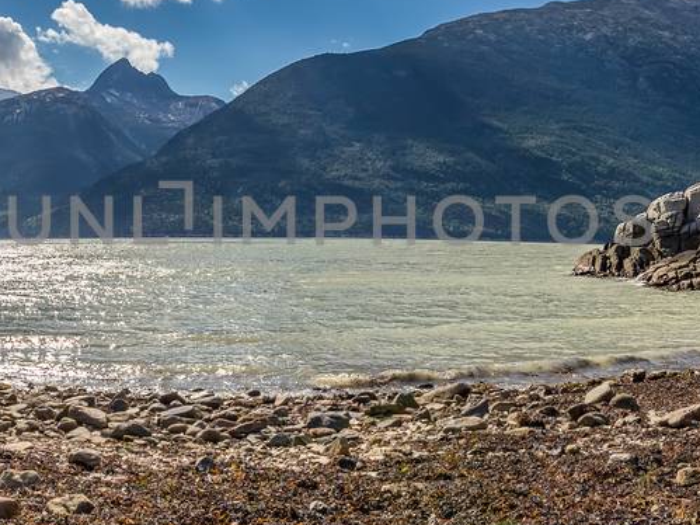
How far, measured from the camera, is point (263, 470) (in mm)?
11015

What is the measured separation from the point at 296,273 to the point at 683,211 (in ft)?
96.4

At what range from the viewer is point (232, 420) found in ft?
47.1

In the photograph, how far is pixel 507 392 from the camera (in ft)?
55.9

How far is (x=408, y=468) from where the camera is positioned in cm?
1114

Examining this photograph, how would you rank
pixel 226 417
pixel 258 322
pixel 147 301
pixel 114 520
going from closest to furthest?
pixel 114 520
pixel 226 417
pixel 258 322
pixel 147 301

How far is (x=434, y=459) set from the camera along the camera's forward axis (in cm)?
1159

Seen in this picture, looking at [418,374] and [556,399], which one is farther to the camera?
[418,374]

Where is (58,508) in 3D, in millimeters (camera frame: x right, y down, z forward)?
(-2955, 2463, 8983)

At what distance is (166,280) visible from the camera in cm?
5545

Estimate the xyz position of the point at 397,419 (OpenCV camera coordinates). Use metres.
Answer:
(0.75, 2.54, 14.73)

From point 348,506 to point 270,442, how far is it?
366cm

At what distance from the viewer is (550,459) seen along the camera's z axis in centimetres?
1140

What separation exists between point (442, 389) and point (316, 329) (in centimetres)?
1097

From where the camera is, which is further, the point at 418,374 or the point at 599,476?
the point at 418,374

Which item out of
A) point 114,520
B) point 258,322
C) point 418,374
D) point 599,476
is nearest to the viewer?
point 114,520

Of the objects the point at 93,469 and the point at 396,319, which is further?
the point at 396,319

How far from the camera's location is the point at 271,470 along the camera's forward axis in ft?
36.1

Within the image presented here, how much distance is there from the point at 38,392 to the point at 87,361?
4.31 meters

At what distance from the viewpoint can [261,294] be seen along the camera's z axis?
42.9 meters

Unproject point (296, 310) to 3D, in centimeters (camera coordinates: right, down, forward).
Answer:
(-211, 180, 3408)

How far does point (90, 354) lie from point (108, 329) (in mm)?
5332

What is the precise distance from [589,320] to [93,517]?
2603 cm
